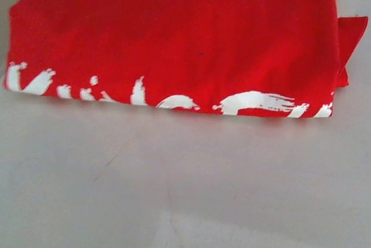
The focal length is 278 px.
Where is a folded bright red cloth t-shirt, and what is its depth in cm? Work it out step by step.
Position in the image: (172, 53)
Edge pixels: (7, 57), (351, 57)
Size in the image = 351 - 7 = 344 px
True size ~ 24.4 cm
Depth = focal length * true size / size in the image = 278 * 24.4 / 344 = 19.7 cm
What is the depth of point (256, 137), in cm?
19.5
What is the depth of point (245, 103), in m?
0.19
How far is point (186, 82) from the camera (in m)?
0.19
